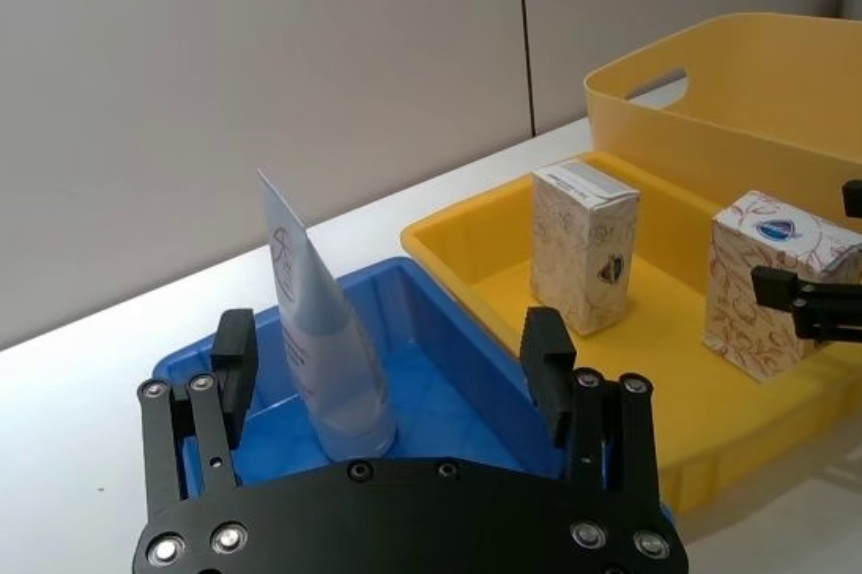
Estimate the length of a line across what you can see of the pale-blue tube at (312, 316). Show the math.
Actual span ~ 3.3 cm
Edge pixels: (282, 330), (348, 302)
Span in pixels = sqrt((348 - 282)**2 + (330 - 302)**2) = 72 px
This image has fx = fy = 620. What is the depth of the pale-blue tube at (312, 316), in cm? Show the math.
Distance from the camera = focal length * actual span / span in pixels = 620 * 3.3 / 72 = 28.4 cm
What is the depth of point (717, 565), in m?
0.270
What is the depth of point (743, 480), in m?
0.295
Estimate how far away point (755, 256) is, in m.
0.293
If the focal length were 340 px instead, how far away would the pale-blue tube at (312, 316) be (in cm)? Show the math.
Distance from the camera = focal length * actual span / span in pixels = 340 * 3.3 / 72 = 15.6 cm
